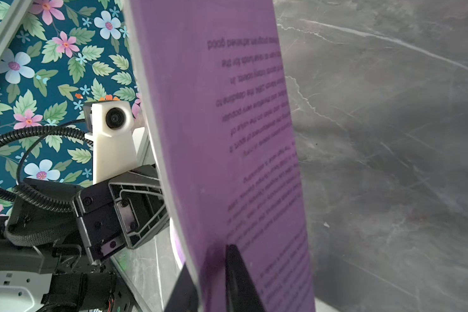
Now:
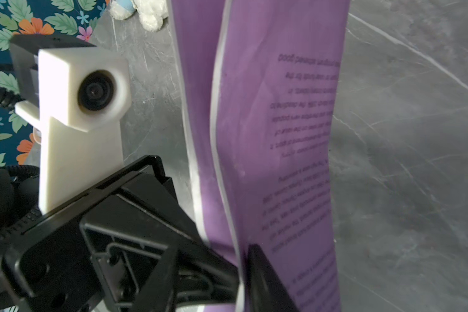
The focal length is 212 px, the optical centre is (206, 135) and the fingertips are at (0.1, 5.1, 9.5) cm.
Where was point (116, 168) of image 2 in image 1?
[133, 165]
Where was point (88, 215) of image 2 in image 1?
[112, 179]
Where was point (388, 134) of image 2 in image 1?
[367, 118]
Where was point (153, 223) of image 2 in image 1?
[141, 177]
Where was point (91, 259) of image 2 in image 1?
[114, 206]
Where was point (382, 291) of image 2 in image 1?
[376, 269]
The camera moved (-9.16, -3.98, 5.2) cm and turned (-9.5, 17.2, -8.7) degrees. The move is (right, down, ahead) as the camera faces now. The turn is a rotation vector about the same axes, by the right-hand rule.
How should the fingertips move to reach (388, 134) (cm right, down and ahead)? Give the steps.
Same point in image 1: (367, 118)
Lens distortion: small
Corrected for the turn = (367, 118) rotated by (9.5, -17.2, 8.7) degrees = (288, 104)
Shift in x = 288 - 388 = -100 px
Pixels from centre = 288 - 206 = 82 px
Depth = (focal length × move right - pixels from centre × move ahead) / shift = (212 × (-9.16) - 82 × 5.2) / (-100) = (-1941.92 - 426.4) / (-100) = -2368.32 / (-100) = 23.7 cm
Right of the camera = (x - centre x) × depth / focal length = (388 - 206) × 23.7 / 212 = 20.3 cm
Down from the camera = (y - centre y) × depth / focal length = (134 - 135) × 23.7 / 212 = -0.1 cm
From the fingertips = (right, down, depth) - fingertips = (20.3, -0.1, 23.7) - (0.1, 5.1, 9.5) = (20.2, -5.2, 14.2) cm
Between the fingers? no
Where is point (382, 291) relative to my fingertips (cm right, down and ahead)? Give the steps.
Same point in image 1: (376, 269)
Lens distortion: small
Corrected for the turn = (376, 269) rotated by (9.5, -17.2, 8.7) degrees = (267, 223)
Shift in x = 267 - 382 = -115 px
Pixels from centre = 267 - 206 = 61 px
Depth = (focal length × move right - pixels from centre × move ahead) / shift = (212 × (-9.16) - 61 × 5.2) / (-115) = (-1941.92 - 317.2) / (-115) = -2259.12 / (-115) = 19.6 cm
Right of the camera ≈ 16.2 cm
Down from the camera ≈ 13.5 cm
From the fingertips = (right, down, depth) - fingertips = (16.2, 13.5, 19.6) - (0.1, 5.1, 9.5) = (16.1, 8.4, 10.1) cm
Between the fingers? no
